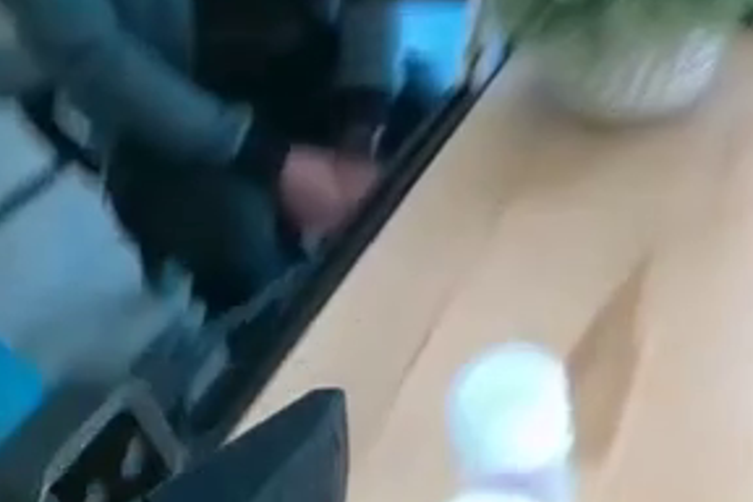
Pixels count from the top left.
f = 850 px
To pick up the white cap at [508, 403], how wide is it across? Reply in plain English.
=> I'd estimate 34 millimeters.
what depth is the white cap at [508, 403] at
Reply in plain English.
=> The depth is 232 millimeters.
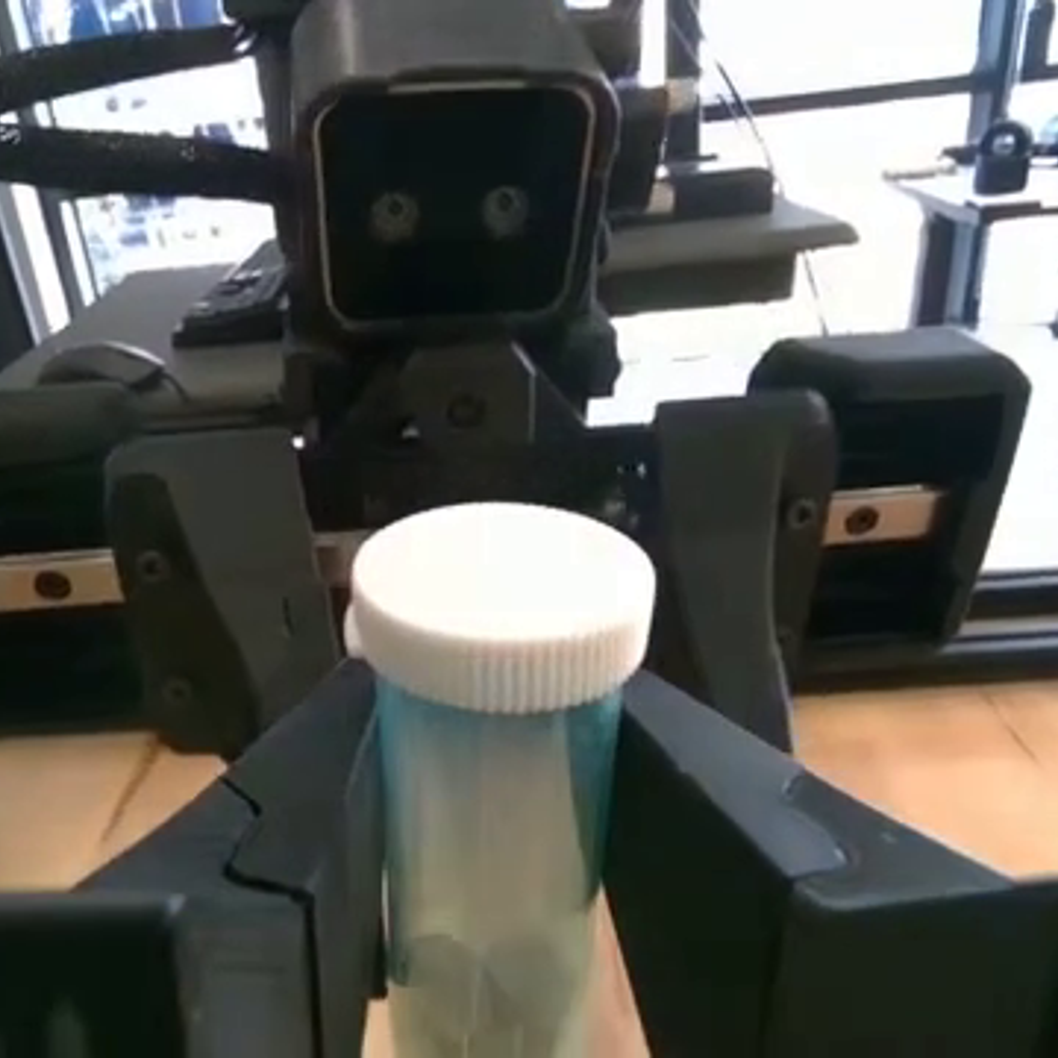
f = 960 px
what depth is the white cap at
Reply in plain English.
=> The depth is 86 millimeters.
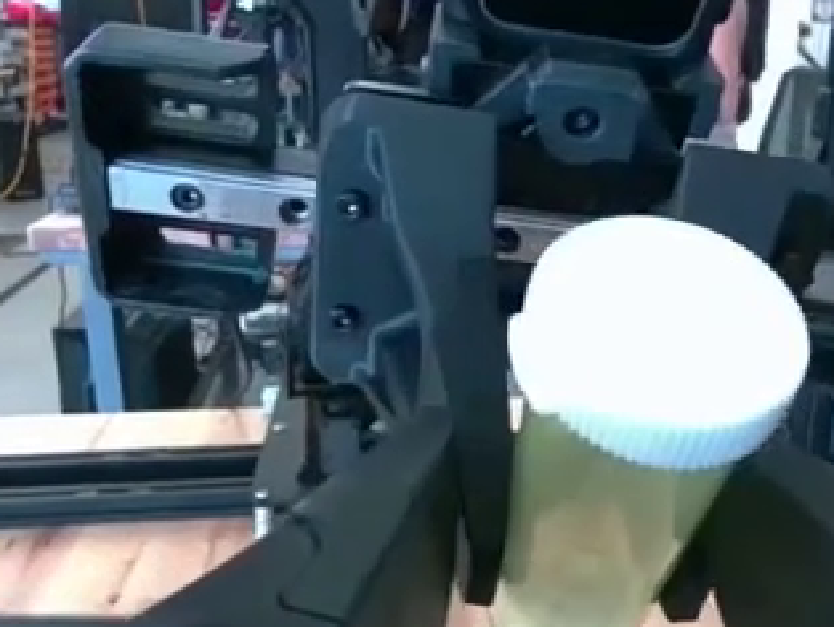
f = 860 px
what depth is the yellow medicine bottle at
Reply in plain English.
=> The depth is 83 millimeters.
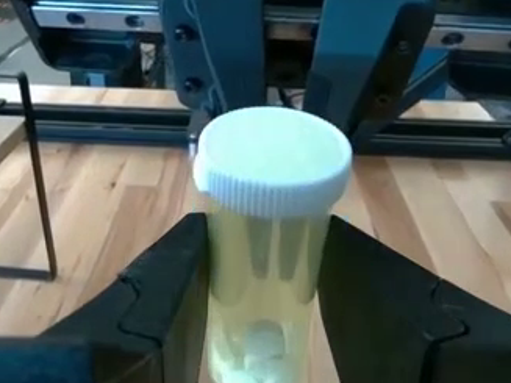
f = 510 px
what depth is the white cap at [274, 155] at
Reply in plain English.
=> The depth is 90 millimeters.
